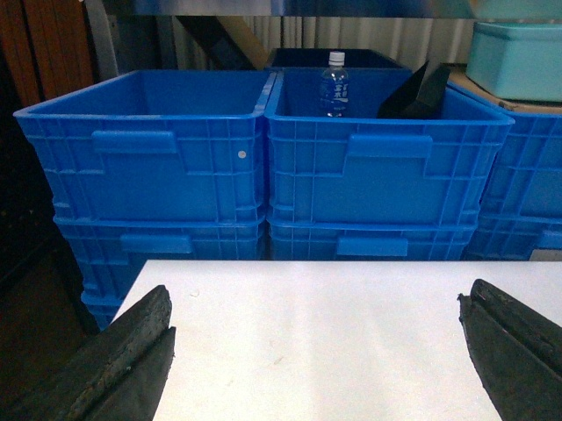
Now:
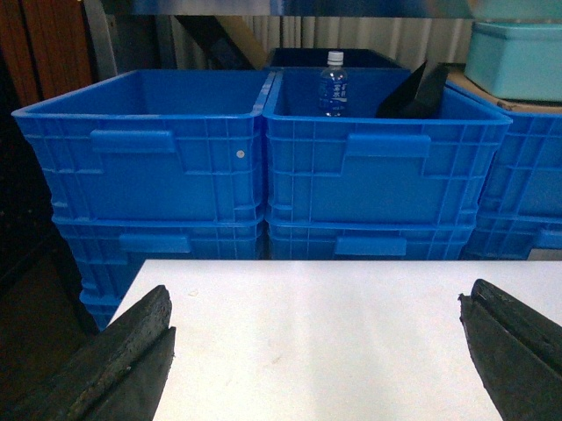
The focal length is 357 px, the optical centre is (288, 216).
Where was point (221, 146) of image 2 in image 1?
[223, 146]
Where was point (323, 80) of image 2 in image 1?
[324, 80]
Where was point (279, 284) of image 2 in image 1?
[281, 285]
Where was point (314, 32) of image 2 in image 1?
[315, 32]
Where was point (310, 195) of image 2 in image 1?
[311, 195]
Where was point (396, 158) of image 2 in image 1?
[398, 158]
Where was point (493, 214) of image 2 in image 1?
[495, 214]
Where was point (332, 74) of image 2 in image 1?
[333, 74]
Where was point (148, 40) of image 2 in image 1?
[149, 41]
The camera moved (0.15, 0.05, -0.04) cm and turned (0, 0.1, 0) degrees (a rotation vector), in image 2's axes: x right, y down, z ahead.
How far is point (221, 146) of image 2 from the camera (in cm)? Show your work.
In image 1: (223, 146)
Lens distortion: small
Without the rotation = (223, 146) rotated by (0, -0.1, 0) degrees = (222, 146)
Disparity in x = 222 - 221 = 1 px, too small to triangulate
Depth by eye ~ 45.1 cm
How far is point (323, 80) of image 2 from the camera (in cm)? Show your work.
In image 1: (324, 80)
Lens distortion: small
Without the rotation = (324, 80) rotated by (0, -0.1, 0) degrees = (323, 80)
Disparity in x = 323 - 323 = 0 px, too small to triangulate
Depth by eye ~ 73.2 cm
